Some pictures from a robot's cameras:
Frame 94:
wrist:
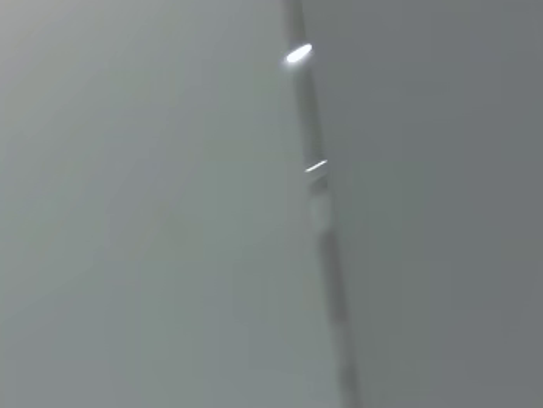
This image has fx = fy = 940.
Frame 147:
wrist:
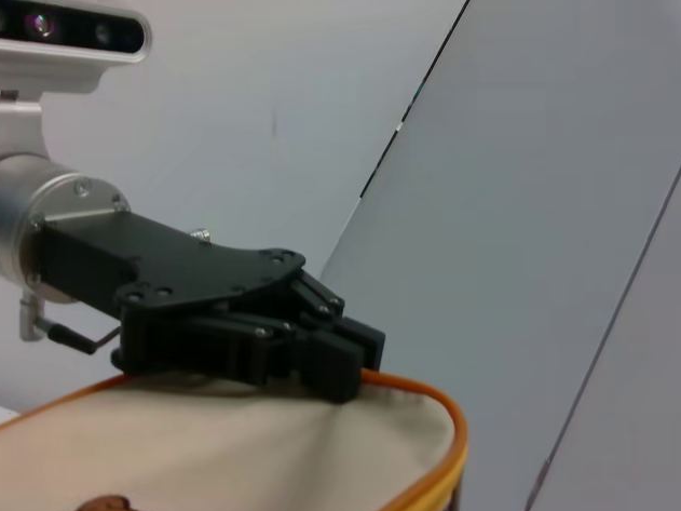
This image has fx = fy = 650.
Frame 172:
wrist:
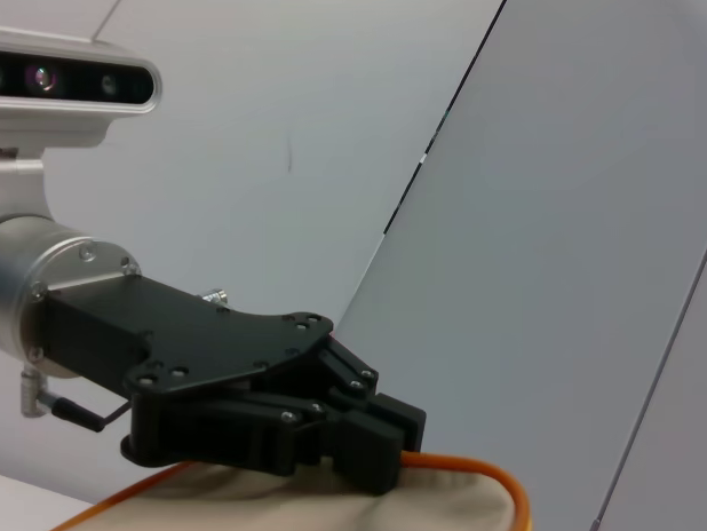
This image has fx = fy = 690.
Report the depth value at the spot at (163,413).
0.186 m

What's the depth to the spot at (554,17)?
0.844 m

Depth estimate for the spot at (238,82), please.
0.777 m

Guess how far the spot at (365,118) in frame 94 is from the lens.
0.930 m

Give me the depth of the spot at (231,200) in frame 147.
0.815 m

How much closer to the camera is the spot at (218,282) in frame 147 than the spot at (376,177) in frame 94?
0.716 m

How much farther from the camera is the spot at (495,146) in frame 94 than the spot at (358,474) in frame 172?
0.575 m

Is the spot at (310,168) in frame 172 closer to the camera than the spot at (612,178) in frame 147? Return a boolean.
false

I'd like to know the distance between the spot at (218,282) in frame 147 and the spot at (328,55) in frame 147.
0.690 m

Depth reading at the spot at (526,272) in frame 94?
0.749 m

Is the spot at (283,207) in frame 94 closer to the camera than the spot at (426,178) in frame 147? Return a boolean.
false

